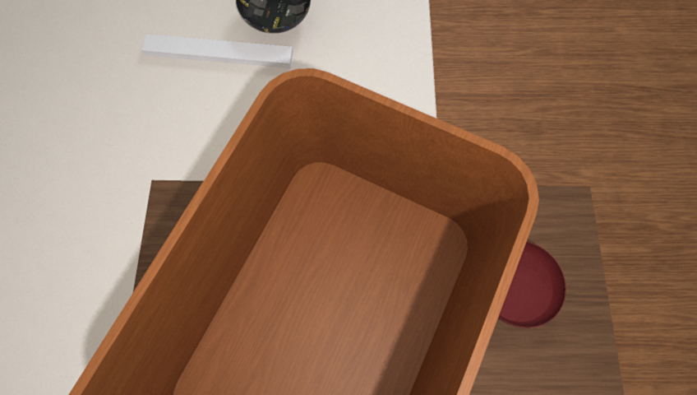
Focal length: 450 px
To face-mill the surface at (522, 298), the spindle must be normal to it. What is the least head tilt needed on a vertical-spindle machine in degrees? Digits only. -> 0
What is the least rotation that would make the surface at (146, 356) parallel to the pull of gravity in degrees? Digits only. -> 0
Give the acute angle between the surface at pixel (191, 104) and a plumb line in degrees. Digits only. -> 90
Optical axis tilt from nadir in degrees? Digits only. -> 18
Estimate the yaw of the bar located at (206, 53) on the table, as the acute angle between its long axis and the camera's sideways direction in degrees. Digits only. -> 6
